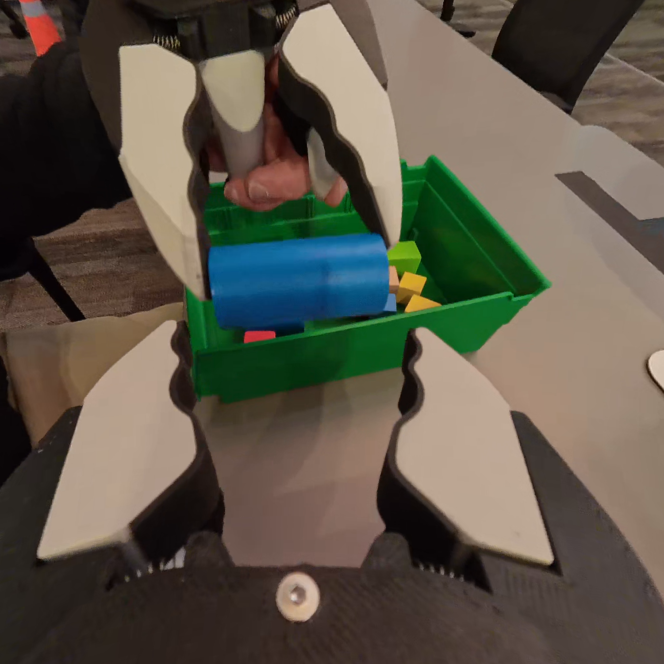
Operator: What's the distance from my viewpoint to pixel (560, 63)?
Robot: About 1.070 meters
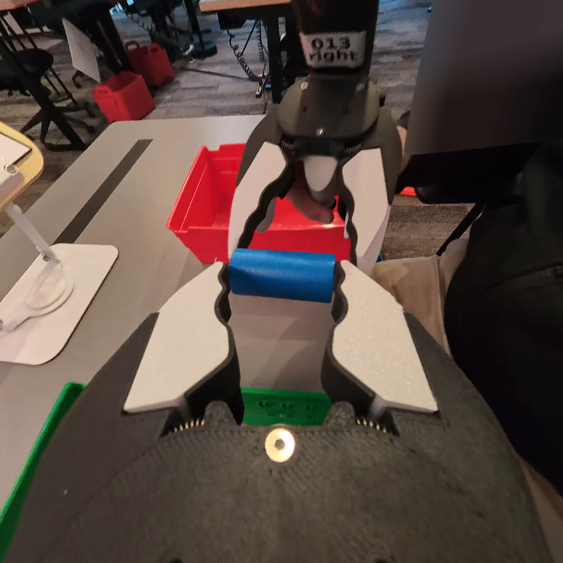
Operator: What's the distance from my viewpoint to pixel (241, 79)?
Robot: About 2.670 meters
